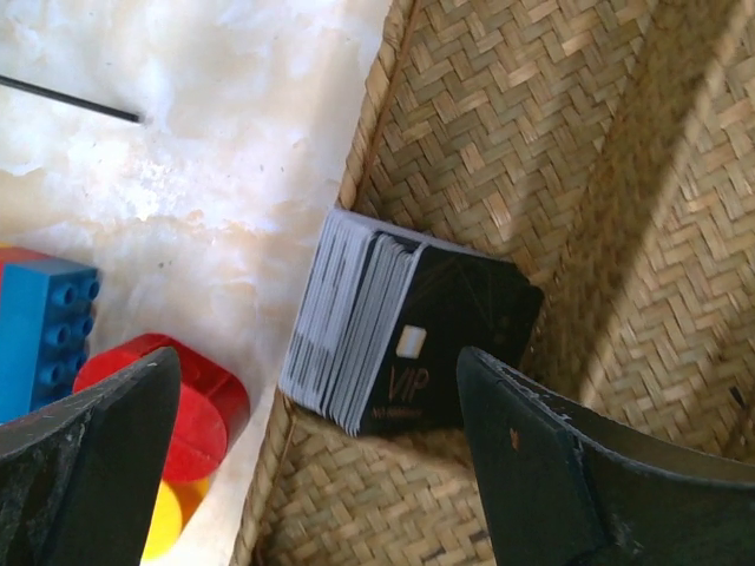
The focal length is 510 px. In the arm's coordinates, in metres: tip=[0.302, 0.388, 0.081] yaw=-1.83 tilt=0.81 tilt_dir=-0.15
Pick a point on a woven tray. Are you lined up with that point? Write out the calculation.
Woven tray: pixel (593, 135)
Spot straight below the gripper: (318, 356)
Error right in the picture ≈ 0.096 m
Error up in the picture ≈ 0.075 m
Picture right, in the arm's axes = (cos(yaw), sin(yaw)) = (cos(-1.83), sin(-1.83)) = (-0.256, -0.967)
Picture up, in the arm's axes = (-sin(yaw), cos(yaw)) = (0.967, -0.256)
Move = error right × picture right + error up × picture up = 0.096 × (-0.256, -0.967) + 0.075 × (0.967, -0.256) = (0.048, -0.112) m
New position = tip + move = (0.302, 0.388) + (0.048, -0.112) = (0.350, 0.276) m
Distance to move = √(0.048² + (-0.112)²) = 0.122 m
Lined up (within 0.02 m)? 0.122 ≥ 0.02, so no
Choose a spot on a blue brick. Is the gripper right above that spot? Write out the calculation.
Blue brick: pixel (45, 321)
Spot straight below the gripper: (318, 356)
Error right in the picture ≈ -0.108 m
Error up in the picture ≈ 0.005 m
Picture right, in the arm's axes = (cos(yaw), sin(yaw)) = (cos(-1.83), sin(-1.83)) = (-0.256, -0.967)
Picture up, in the arm's axes = (-sin(yaw), cos(yaw)) = (0.967, -0.256)
Move = error right × picture right + error up × picture up = -0.108 × (-0.256, -0.967) + 0.005 × (0.967, -0.256) = (0.032, 0.103) m
New position = tip + move = (0.302, 0.388) + (0.032, 0.103) = (0.334, 0.491) m
Distance to move = √(0.032² + 0.103²) = 0.108 m
Lined up (within 0.02 m)? 0.108 ≥ 0.02, so no
